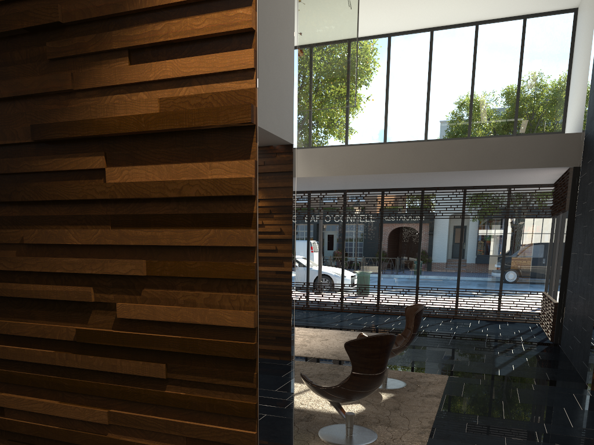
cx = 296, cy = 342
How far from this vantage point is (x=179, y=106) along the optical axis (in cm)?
144

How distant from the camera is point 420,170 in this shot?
857cm

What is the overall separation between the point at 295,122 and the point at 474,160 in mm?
7594

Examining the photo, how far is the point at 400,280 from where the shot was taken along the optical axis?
11.3 meters

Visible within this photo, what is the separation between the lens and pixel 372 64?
1073 cm

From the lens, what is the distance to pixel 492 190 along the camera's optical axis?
1032 centimetres

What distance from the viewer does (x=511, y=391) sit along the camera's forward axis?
5.50 meters

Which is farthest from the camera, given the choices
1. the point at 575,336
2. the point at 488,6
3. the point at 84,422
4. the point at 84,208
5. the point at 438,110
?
the point at 438,110

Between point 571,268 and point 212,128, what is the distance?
764 centimetres

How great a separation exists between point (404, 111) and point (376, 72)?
41.4 inches

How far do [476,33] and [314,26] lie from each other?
30.9 feet

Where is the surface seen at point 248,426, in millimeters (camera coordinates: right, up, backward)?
(-150, -261, -1547)

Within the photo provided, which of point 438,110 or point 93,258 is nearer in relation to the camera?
point 93,258

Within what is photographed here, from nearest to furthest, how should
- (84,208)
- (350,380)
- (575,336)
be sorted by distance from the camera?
(84,208)
(350,380)
(575,336)

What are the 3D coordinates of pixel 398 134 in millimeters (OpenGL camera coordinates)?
(2195, 4485, -10783)

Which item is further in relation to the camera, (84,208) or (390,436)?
(390,436)

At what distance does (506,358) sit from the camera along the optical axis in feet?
23.4

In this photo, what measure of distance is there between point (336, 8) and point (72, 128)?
1.55m

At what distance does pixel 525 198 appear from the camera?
10.1 metres

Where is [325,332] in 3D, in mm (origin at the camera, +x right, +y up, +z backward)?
(520, 185, -9053)

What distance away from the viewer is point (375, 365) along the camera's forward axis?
369 cm

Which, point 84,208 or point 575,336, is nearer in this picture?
point 84,208

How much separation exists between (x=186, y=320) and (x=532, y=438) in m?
3.59
